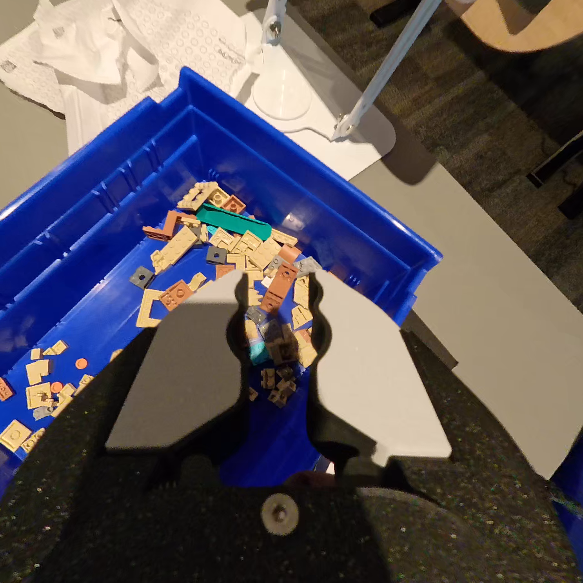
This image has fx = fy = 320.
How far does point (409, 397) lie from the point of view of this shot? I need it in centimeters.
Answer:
7.4cm
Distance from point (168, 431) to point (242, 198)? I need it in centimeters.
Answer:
24.9cm
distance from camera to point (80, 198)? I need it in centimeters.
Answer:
19.7cm
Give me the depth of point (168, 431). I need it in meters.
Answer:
0.064m
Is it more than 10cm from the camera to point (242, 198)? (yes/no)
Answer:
yes
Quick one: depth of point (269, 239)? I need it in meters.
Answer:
0.288m
